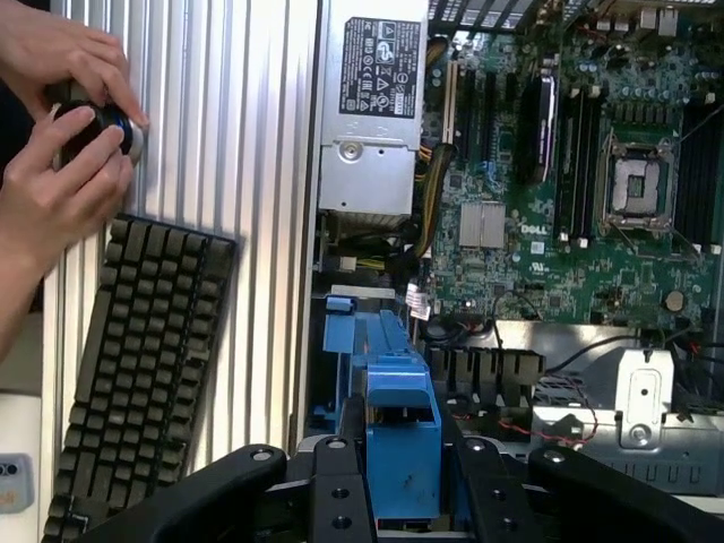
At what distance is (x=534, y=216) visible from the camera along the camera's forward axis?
1.481 feet

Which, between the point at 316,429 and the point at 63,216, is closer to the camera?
the point at 316,429

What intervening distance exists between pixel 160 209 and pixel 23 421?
0.385m

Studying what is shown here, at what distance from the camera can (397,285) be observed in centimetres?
40.2

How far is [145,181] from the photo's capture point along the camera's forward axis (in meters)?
0.470

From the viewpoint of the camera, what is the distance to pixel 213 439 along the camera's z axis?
48.4 centimetres

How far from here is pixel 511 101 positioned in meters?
0.447

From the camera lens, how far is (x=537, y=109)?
0.383 m

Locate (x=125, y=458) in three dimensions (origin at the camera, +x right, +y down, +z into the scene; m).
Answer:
(-0.238, 0.183, 0.443)

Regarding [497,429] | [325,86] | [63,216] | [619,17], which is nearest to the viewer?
[325,86]

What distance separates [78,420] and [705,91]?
0.716 m

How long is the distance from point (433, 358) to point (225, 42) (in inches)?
15.14

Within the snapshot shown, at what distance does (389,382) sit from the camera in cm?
12.6

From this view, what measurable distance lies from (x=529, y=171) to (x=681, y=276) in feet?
0.704

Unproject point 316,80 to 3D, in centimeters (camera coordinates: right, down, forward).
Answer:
(-3.0, -13.1, 29.7)

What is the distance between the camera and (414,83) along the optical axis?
0.974 feet

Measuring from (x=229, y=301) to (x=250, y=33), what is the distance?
0.283 metres

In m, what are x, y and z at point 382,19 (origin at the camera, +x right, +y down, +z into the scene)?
(0.014, -0.171, 0.294)

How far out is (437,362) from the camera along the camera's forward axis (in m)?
0.381

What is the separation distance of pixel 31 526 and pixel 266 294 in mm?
474

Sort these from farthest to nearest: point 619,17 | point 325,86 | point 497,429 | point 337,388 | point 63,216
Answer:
point 619,17 > point 63,216 > point 497,429 > point 337,388 > point 325,86

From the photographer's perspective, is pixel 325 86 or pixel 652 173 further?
pixel 652 173

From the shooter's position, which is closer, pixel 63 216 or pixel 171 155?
pixel 63 216
